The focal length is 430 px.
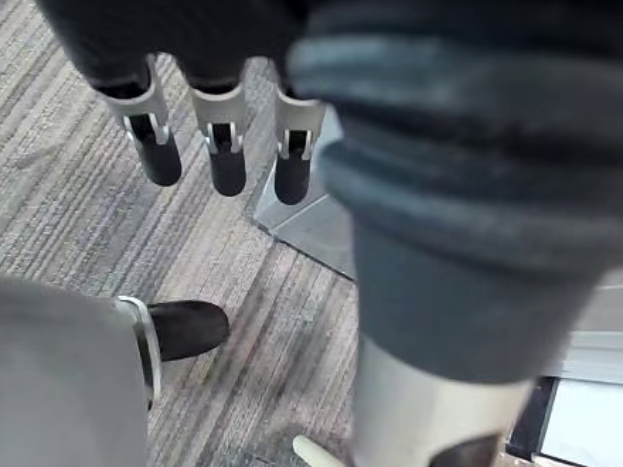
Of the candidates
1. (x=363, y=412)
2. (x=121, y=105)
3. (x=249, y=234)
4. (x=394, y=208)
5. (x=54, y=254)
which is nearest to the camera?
(x=394, y=208)

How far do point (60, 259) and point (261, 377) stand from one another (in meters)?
0.270

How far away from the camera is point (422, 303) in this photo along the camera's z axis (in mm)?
68

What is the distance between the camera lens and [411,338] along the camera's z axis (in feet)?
0.239

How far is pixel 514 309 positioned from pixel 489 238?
14 mm

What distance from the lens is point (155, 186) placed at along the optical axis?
51.1 centimetres

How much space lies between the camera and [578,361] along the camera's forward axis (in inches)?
21.34

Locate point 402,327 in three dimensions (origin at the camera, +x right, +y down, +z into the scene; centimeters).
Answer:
(1.5, 1.6, 7.3)

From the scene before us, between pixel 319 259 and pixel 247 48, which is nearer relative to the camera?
pixel 247 48

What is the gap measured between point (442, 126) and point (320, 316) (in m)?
0.528

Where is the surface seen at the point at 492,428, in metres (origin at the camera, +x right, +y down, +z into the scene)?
(0.036, 0.039, 0.086)

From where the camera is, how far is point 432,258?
62mm

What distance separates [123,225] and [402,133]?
49.0 cm

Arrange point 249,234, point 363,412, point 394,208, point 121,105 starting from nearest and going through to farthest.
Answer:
point 394,208 < point 363,412 < point 121,105 < point 249,234

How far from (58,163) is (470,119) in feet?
1.726

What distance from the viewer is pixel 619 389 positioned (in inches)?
22.88

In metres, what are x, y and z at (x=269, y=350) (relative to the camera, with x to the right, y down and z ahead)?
(-0.053, 0.147, 0.527)

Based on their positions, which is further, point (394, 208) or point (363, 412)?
point (363, 412)

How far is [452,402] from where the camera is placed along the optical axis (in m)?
0.076

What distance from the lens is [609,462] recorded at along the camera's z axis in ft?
1.807

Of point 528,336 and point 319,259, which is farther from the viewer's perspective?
point 319,259

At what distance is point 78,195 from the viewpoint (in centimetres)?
47.5

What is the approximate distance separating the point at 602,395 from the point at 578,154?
2.285 feet
